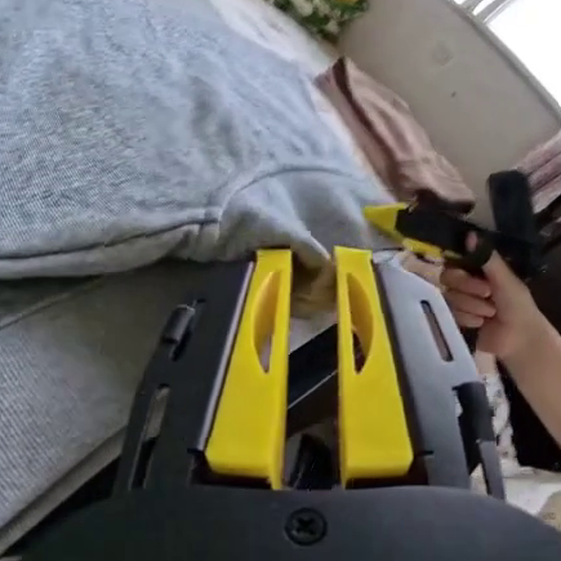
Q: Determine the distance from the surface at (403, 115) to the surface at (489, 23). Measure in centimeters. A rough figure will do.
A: about 163 centimeters
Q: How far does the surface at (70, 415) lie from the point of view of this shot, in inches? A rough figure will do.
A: about 7 inches
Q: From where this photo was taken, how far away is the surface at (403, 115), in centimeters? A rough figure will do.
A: about 131 centimeters
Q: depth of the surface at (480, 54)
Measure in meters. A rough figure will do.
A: about 1.77 meters
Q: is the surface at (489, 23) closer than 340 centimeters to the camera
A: yes
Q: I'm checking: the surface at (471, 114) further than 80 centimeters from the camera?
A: yes
